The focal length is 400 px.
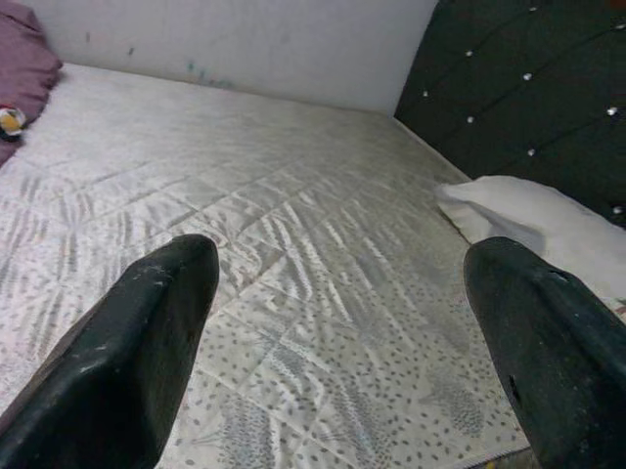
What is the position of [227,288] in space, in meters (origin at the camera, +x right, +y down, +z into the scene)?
(-0.137, 0.085, 0.620)

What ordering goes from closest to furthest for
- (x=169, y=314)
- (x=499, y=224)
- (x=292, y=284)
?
(x=169, y=314) → (x=292, y=284) → (x=499, y=224)

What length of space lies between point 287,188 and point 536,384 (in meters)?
0.88

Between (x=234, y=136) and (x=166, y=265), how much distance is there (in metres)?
1.08

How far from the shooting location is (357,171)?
3.722ft

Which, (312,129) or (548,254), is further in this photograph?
(312,129)

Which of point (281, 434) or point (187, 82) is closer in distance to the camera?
point (281, 434)

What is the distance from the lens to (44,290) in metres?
0.53

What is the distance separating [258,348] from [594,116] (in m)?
1.00

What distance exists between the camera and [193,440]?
16.82 inches

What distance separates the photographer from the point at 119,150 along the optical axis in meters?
0.87

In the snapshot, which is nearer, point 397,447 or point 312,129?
point 397,447

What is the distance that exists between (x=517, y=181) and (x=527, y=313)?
1.02 meters

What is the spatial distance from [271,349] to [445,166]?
104.4cm

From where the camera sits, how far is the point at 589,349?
0.198 feet

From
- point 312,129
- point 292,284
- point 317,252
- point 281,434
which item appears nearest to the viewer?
point 281,434

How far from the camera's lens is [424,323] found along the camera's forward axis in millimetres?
676

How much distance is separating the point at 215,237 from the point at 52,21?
97.3cm

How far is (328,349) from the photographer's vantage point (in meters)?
0.57

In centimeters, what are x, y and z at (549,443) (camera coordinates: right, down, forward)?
(4.1, 3.7, 6.9)

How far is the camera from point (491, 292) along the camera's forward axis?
0.297 ft

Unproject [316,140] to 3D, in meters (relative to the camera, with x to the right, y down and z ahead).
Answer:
(0.002, -0.294, 1.244)

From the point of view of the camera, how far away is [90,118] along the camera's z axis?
0.96m
